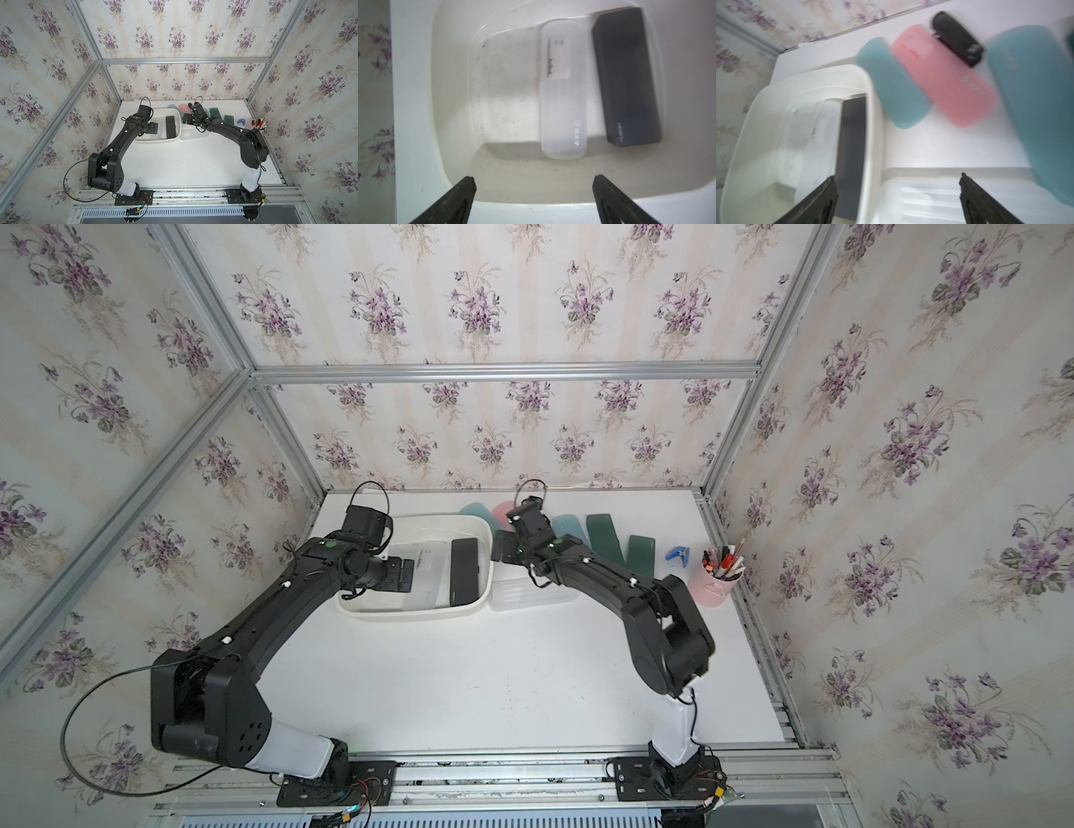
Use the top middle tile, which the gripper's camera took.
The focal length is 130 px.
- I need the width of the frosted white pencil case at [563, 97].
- Approx. 82 millimetres
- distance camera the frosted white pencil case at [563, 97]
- Approx. 225 millimetres
